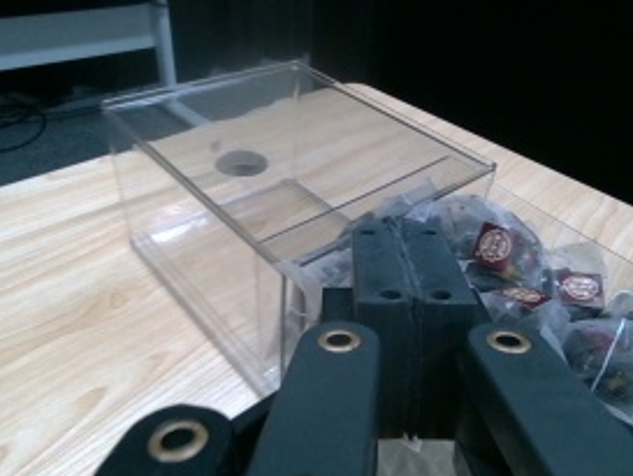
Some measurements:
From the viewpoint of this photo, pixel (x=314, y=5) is 1.411 m away.
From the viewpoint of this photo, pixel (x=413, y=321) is 0.081 m away.
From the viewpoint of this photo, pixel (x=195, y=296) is 0.304 m away.
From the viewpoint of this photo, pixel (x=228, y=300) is 0.267 m away.
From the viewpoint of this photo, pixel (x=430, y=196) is 0.259 m away.
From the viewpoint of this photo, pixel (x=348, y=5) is 1.331 m away.
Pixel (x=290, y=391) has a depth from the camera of 0.062 m.
